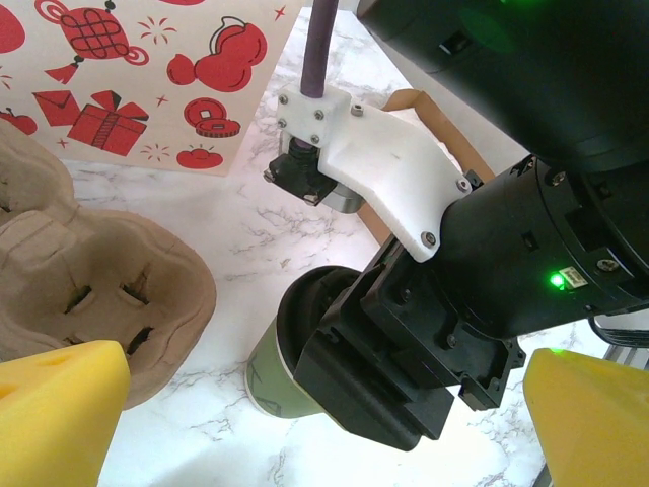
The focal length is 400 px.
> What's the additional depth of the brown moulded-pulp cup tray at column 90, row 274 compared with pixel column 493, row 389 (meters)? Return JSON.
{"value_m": 0.119}
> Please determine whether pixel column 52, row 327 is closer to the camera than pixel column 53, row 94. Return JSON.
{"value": true}
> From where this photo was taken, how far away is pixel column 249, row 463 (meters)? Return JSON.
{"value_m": 0.284}
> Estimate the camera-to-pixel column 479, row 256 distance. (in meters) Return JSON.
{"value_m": 0.131}
